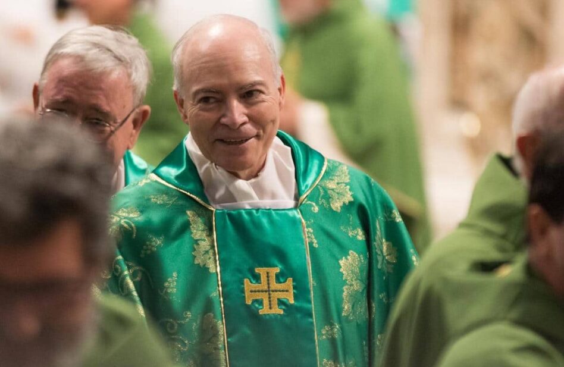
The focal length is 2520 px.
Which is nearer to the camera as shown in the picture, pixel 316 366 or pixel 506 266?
pixel 506 266

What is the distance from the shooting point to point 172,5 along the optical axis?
54.5 feet

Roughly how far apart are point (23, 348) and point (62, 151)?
0.30m

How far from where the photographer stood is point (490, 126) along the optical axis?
647 inches

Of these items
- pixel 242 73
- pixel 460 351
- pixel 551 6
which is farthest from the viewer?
pixel 551 6

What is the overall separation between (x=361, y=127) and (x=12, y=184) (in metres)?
9.64

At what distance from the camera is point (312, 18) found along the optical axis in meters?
13.5

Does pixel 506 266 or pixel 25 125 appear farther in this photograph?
pixel 506 266

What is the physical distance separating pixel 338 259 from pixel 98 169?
3.11 meters

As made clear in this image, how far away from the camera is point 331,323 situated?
22.1 ft

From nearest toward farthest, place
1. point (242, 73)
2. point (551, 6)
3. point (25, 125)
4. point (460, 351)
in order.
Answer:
1. point (25, 125)
2. point (460, 351)
3. point (242, 73)
4. point (551, 6)

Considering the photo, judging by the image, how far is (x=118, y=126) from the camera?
7.01m

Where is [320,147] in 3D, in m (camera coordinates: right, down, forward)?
(0.20, -0.19, 13.02)

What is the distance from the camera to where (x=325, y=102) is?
43.8 ft

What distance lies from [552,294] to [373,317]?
91.8 inches

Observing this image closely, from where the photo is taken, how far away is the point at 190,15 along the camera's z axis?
1674 cm

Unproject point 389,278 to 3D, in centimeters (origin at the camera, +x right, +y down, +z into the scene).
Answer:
(29, 26, 693)

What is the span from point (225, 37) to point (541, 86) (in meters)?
1.22

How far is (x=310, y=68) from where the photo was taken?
13.3 meters

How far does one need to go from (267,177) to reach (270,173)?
0.03m

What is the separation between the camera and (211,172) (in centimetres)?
675

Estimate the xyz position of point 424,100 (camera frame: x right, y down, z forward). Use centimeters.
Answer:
(96, -56, 1700)
